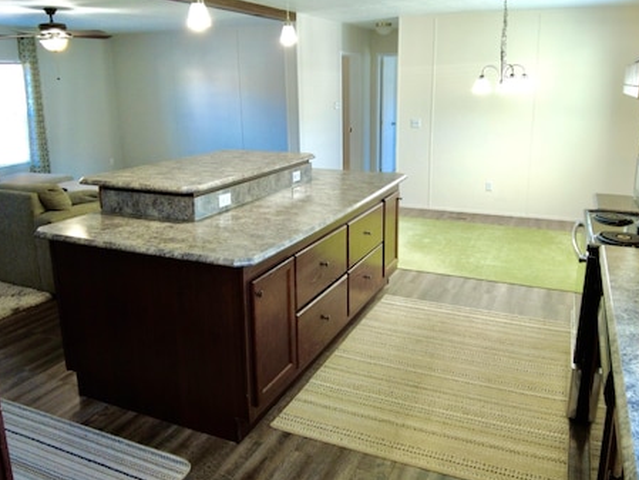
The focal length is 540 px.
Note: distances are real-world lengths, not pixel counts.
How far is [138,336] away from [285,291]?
0.72 metres

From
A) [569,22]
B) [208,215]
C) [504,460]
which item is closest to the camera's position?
[504,460]

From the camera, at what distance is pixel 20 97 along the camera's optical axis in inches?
306

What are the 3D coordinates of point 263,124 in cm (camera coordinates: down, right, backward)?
(-162, -77, -759)

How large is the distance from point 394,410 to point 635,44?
16.3ft

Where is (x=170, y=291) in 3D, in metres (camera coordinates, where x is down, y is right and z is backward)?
(0.22, -0.66, -2.45)

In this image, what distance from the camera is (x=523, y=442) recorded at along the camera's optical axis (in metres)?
2.51

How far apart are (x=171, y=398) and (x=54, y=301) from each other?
2059mm

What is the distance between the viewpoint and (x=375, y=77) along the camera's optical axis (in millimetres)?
8864

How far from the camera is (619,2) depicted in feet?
17.1

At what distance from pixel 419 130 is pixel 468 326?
12.0ft

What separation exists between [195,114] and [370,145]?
2863 millimetres

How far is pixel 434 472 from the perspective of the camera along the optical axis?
2345 mm

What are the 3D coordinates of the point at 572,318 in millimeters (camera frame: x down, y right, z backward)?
(543, 1770, -3782)

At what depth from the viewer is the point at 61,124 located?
829 centimetres

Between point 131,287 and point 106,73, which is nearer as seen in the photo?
point 131,287

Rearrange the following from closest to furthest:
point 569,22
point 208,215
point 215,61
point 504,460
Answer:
point 504,460 → point 208,215 → point 569,22 → point 215,61

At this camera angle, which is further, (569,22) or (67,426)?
(569,22)

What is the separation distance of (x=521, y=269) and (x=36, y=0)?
205 inches

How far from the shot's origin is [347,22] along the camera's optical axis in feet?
24.0

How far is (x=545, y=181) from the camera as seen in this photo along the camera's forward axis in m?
6.29

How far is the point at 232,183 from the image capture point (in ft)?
9.96
